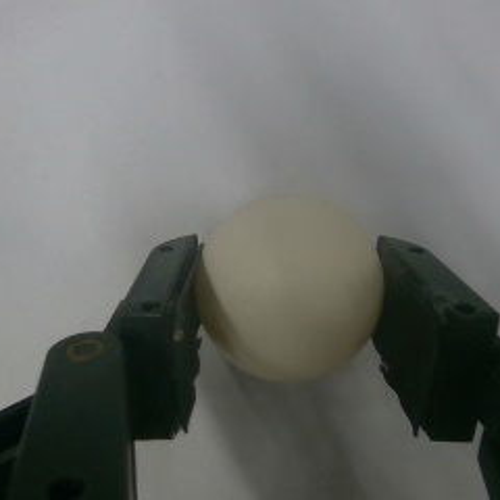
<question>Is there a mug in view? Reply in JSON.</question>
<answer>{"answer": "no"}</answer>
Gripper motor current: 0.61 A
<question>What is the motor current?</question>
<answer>0.61 A</answer>
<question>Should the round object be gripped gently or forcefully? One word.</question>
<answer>Gently</answer>
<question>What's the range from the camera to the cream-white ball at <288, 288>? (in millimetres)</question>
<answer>around 72 mm</answer>
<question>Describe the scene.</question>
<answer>A smooth, round, cream-colored object sits between two dark gripper fingers. The background is a plain, pale grey-white surface with soft shadows.</answer>
